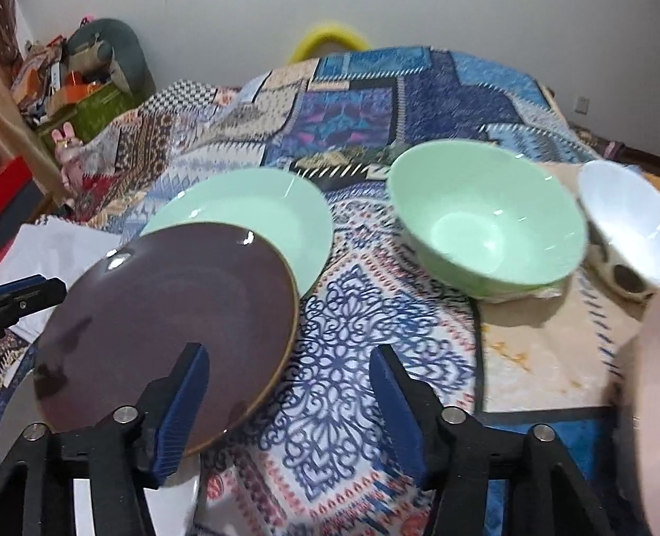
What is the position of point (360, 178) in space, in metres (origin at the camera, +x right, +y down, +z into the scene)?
(0.028, -0.079, 0.281)

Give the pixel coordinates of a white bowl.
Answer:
[636,233]

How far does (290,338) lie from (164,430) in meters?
0.103

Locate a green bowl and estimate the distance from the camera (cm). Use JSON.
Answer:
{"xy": [487, 222], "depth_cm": 23.9}

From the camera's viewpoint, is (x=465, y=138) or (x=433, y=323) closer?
(x=433, y=323)

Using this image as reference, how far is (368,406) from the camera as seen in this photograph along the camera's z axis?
15.9 cm

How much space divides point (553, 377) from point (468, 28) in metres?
1.473

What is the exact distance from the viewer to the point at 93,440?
0.181 ft

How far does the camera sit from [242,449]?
0.154 metres

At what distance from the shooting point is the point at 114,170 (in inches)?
29.67

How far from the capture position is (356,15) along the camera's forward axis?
3.501 ft

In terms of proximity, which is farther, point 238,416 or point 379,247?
point 379,247

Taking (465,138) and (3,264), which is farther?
(3,264)

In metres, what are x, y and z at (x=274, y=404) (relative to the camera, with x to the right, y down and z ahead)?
(-0.029, 0.075, 0.167)

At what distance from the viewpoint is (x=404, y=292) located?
0.681 ft

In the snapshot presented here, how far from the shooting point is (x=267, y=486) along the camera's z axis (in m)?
0.138

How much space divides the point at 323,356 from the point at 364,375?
0.025 m

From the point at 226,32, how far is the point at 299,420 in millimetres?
1561

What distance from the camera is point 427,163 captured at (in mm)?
235
